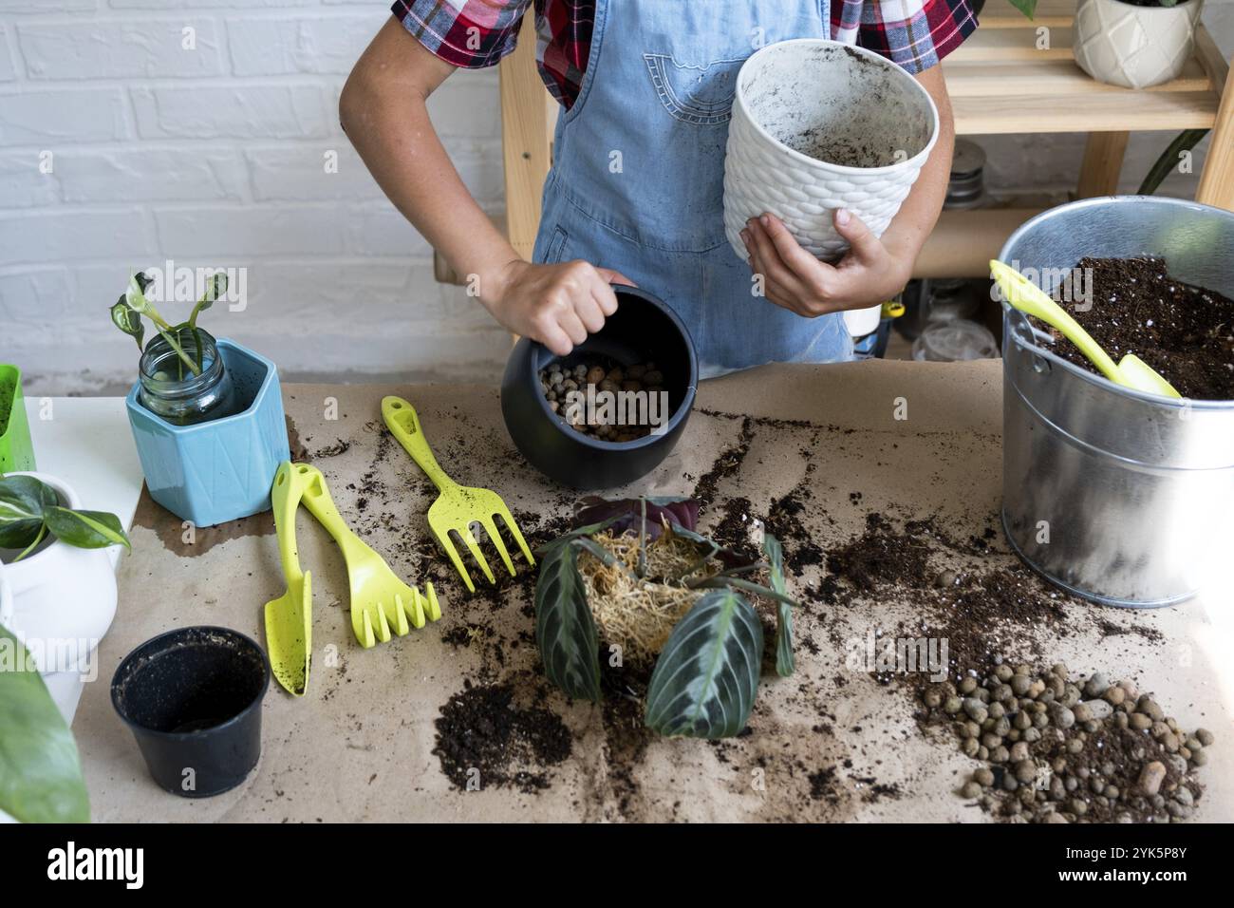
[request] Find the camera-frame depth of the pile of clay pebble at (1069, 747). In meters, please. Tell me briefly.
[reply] Approximately 1.032 m.
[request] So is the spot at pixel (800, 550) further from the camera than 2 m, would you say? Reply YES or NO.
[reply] NO
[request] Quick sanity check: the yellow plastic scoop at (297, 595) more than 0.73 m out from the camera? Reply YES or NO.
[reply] YES
